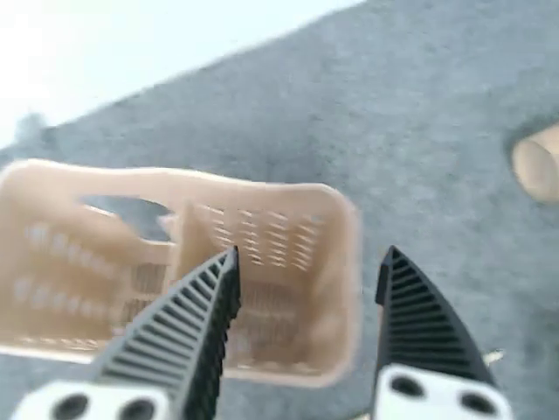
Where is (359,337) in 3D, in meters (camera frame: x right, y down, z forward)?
(0.060, 0.092, 0.292)

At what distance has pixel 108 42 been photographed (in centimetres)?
31.6

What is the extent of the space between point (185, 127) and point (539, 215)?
1.009ft

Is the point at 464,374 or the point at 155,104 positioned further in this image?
the point at 155,104

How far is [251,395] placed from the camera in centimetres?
27.9

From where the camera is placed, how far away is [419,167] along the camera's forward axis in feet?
1.111

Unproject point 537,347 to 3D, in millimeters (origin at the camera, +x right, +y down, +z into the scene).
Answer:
(189, 99, 288)

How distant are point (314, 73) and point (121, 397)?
13.71 inches

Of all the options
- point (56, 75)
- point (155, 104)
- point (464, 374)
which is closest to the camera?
point (464, 374)

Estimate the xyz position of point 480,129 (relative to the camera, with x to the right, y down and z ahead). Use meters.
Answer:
(0.179, -0.072, 0.351)

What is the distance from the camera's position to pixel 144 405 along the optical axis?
0.070 meters

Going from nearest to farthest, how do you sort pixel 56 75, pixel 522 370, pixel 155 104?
pixel 522 370, pixel 56 75, pixel 155 104

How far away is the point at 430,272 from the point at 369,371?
8.8cm

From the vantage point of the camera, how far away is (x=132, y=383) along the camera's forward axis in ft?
0.255

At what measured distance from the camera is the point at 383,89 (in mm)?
366

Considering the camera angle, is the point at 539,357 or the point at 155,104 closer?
the point at 539,357

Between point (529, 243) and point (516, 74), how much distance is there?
0.544 feet

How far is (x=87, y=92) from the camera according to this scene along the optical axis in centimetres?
34.4

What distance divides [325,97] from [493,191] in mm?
166

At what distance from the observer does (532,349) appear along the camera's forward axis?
288 millimetres

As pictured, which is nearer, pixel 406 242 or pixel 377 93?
pixel 406 242

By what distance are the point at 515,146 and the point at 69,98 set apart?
1.274 feet

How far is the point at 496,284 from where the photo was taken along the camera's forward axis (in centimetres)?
30.4
